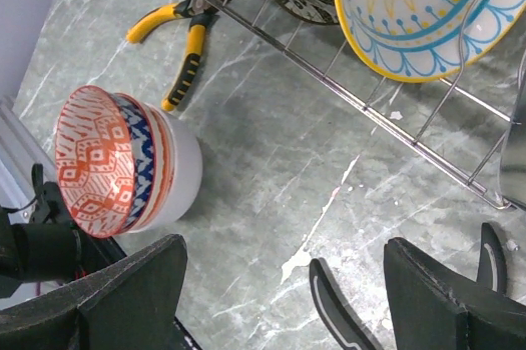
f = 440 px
[INFO] fingertip distance (the red-patterned bowl near 94,158): 29.7 cm
